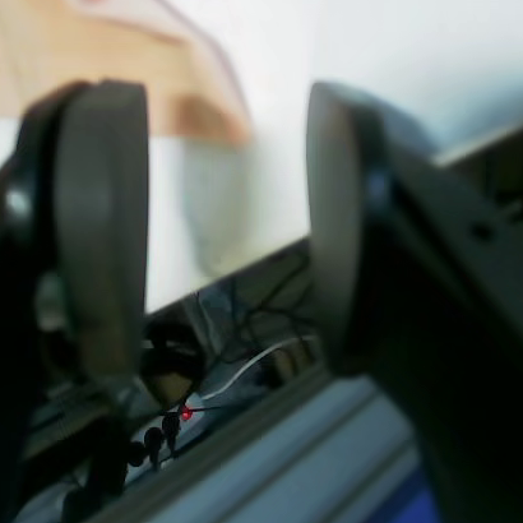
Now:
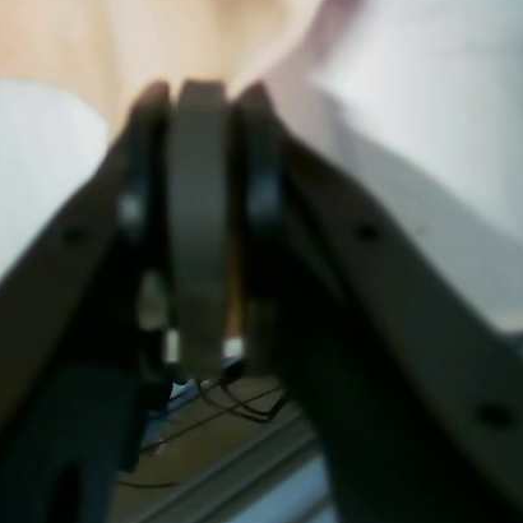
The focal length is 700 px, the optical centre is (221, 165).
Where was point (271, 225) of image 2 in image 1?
moved
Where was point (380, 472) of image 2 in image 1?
on the gripper
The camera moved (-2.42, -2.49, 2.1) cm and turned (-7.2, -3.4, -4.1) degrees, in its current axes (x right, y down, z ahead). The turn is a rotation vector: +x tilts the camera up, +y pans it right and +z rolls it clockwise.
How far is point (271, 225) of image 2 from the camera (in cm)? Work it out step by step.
Match in image 1: it moved, so can't triangulate
Depth by eye ≈ 9.0 cm
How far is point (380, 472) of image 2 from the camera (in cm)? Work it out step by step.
Match in image 1: it moves with the camera, so can't triangulate
Depth by eye ≈ 7.0 cm
